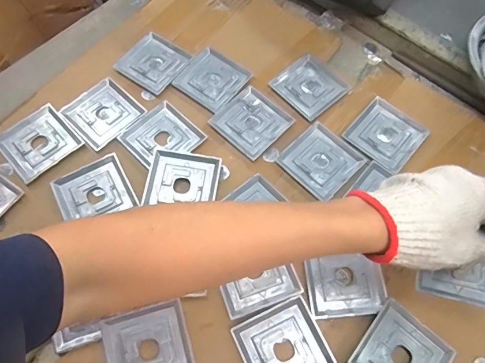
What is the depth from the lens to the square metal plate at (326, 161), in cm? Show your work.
Edges: (296, 138), (345, 183)
Physical size across the line of sight: about 9.1 cm
Size in the image = sqrt((345 - 296)^2 + (183 - 138)^2) = 67 px
Focal length: about 380 px
Depth = focal length * physical size / size in the image = 380 * 9.1 / 67 = 51.6 cm
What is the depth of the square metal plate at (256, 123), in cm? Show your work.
Edges: (228, 102), (273, 143)
Physical size across the line of sight: about 8.7 cm
Size in the image = sqrt((273 - 228)^2 + (143 - 102)^2) = 61 px
Depth = focal length * physical size / size in the image = 380 * 8.7 / 61 = 54.2 cm
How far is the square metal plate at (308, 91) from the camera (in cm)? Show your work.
Edges: (287, 66), (330, 106)
Physical size across the line of sight: about 8.8 cm
Size in the image = sqrt((330 - 287)^2 + (106 - 66)^2) = 59 px
Depth = focal length * physical size / size in the image = 380 * 8.8 / 59 = 56.7 cm
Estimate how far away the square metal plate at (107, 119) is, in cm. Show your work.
Edges: (77, 132), (125, 91)
Physical size across the line of sight: about 9.2 cm
Size in the image = sqrt((125 - 77)^2 + (132 - 91)^2) = 63 px
Depth = focal length * physical size / size in the image = 380 * 9.2 / 63 = 55.5 cm
